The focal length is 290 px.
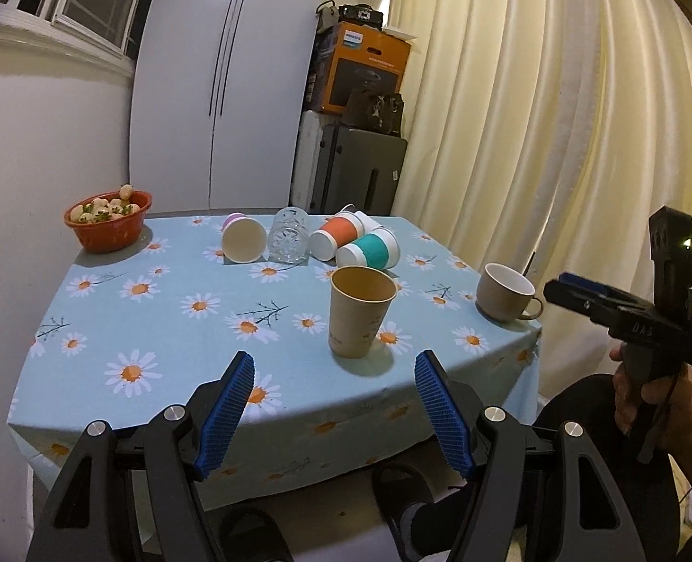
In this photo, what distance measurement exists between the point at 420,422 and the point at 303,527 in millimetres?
343

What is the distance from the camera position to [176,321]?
310 millimetres

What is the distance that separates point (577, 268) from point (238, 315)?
935 mm

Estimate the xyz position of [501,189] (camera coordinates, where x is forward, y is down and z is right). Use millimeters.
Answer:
(971, -350, 598)

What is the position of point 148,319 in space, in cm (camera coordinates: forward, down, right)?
(29.8, 4.7, -24.2)

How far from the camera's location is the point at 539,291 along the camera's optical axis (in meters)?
0.897

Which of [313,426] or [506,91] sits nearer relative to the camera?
[313,426]

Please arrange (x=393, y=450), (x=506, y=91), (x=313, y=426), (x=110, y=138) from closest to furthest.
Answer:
(x=313, y=426) → (x=393, y=450) → (x=506, y=91) → (x=110, y=138)

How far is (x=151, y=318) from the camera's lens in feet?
0.986

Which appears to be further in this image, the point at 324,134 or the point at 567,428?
the point at 324,134

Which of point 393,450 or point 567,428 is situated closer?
point 567,428

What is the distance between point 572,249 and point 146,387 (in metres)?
1.066

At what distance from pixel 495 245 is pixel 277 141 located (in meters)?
1.310

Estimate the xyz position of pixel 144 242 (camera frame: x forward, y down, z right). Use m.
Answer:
(0.447, -0.072, -0.374)

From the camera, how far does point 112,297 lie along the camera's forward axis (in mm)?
309

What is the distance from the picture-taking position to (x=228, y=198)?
161.7cm

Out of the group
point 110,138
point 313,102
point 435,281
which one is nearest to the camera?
point 435,281

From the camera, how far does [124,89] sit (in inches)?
36.54

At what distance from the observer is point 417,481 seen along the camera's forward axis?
1.733 feet

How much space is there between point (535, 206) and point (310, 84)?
4.533ft

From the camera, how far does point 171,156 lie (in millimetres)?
1317

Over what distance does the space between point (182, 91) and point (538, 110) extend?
1651 mm

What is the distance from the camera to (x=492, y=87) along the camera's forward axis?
2.896 ft
